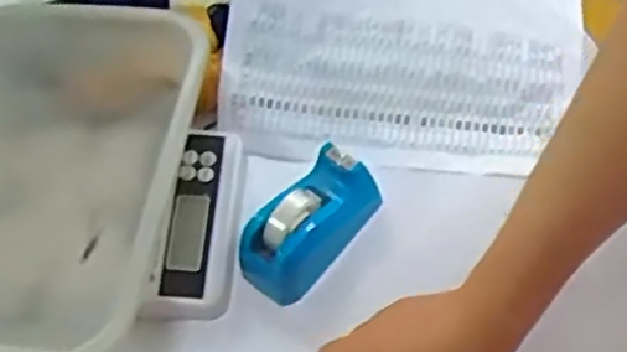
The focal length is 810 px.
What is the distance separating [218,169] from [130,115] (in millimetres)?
93

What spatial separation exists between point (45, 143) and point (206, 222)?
0.480 feet

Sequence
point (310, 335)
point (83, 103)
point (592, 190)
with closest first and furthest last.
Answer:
1. point (592, 190)
2. point (310, 335)
3. point (83, 103)

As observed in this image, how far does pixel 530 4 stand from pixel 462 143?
5.74 inches

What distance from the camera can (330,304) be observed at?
0.60 m

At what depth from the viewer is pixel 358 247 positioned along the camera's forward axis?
61.6 cm

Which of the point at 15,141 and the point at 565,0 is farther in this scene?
the point at 565,0

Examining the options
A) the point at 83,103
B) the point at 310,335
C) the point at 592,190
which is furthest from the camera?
the point at 83,103

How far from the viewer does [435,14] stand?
682 mm

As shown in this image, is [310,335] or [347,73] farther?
[347,73]

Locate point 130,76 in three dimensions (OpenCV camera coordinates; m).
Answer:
(-0.147, -0.080, 0.655)

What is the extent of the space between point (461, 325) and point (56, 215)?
0.32 m

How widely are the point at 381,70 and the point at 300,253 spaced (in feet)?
0.62

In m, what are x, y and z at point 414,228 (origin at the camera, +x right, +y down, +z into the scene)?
(0.079, 0.041, 0.627)

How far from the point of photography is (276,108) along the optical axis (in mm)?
672

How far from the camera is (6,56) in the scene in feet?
2.04

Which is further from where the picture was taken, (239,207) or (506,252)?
(239,207)

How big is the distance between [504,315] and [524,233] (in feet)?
0.15

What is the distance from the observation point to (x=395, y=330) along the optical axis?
0.50 metres

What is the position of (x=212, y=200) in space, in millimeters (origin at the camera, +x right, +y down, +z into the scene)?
(-79, 19, 630)

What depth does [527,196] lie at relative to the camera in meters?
0.45

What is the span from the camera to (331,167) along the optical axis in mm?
594

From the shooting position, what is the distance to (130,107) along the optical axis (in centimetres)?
67.1
